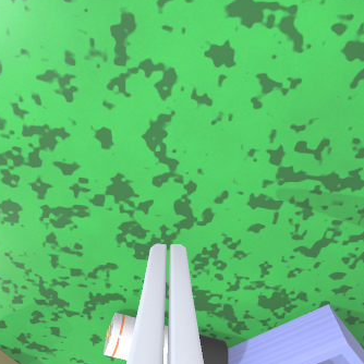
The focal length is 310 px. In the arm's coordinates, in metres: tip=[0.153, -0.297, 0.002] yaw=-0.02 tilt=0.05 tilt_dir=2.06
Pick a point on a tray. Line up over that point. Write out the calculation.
Tray: at (301, 352)
Where the gripper would land: (173, 170)
Gap right in the image ≈ 0.074 m
Gap up in the image ≈ -0.102 m
Image right, in the arm's axes = (cos(yaw), sin(yaw)) = (cos(-0.02), sin(-0.02)) = (1.000, -0.020)
Image up, in the arm's axes = (-sin(yaw), cos(yaw)) = (0.020, 1.000)
Move = gap right * image right + gap up * image up = 0.074 * (1.000, -0.020) + (-0.102) * (0.020, 1.000) = (0.072, -0.103) m
Goal = tip + move = (0.153, -0.297) + (0.072, -0.103) = (0.225, -0.400) m
Distance to move = sqrt(0.072^2 + (-0.103)^2) = 0.126 m
Lined up before the move (within 0.02 m)? 0.126 >= 0.02, so no
